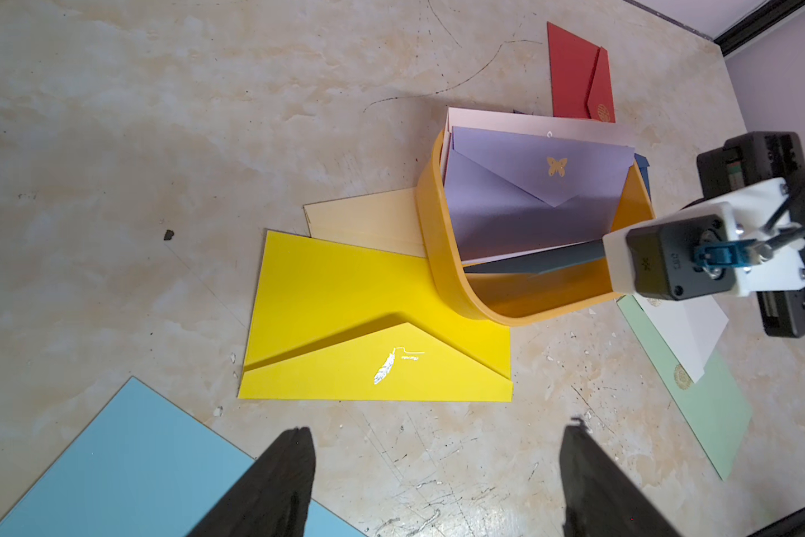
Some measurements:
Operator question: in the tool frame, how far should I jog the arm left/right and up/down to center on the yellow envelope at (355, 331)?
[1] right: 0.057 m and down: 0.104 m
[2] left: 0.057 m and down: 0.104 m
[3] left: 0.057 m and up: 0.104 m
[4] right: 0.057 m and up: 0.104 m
[2]
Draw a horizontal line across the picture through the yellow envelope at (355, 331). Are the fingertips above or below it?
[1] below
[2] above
[1]
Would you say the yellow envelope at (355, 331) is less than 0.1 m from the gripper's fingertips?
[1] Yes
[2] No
[2]
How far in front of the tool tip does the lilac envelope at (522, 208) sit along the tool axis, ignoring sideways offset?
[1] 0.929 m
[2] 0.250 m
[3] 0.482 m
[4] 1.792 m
[2]
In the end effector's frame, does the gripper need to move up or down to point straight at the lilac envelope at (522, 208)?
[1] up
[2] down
[2]
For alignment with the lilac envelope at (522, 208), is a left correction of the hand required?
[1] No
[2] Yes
[1]
